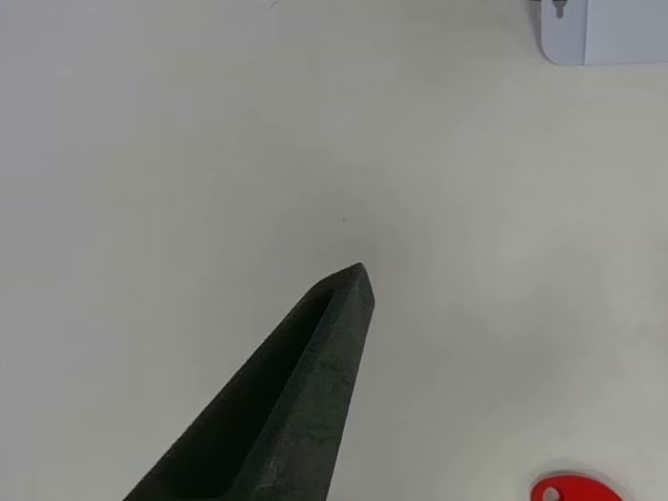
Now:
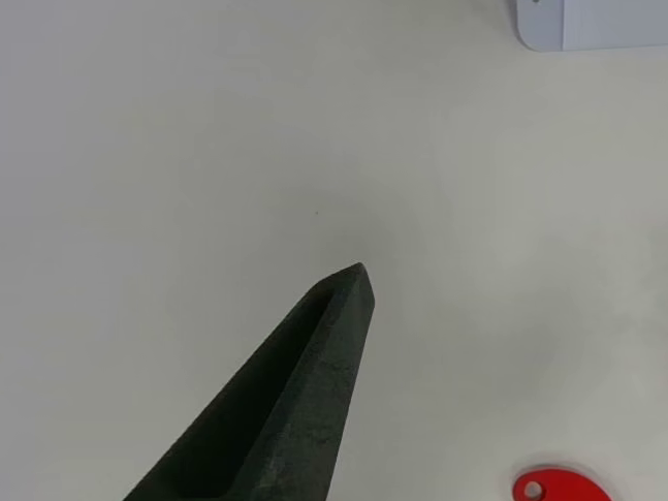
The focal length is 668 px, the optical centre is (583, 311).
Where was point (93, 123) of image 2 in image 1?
[128, 130]
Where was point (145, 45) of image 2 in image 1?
[179, 55]
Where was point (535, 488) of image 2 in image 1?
[553, 493]
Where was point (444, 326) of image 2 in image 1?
[465, 333]
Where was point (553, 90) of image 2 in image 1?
[575, 103]
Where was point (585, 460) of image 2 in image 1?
[602, 467]
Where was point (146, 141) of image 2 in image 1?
[178, 147]
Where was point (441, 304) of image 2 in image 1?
[463, 311]
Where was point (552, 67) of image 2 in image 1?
[574, 81]
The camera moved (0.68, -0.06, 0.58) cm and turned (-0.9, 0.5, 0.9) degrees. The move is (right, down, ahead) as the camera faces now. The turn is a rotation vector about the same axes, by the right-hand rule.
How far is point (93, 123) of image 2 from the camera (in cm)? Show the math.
In image 1: (128, 130)
Lens distortion: too large to triangulate
Depth by eye ≈ 32.3 cm
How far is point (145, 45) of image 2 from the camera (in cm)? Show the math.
In image 1: (179, 55)
Lens distortion: too large to triangulate
Depth by eye ≈ 33.9 cm
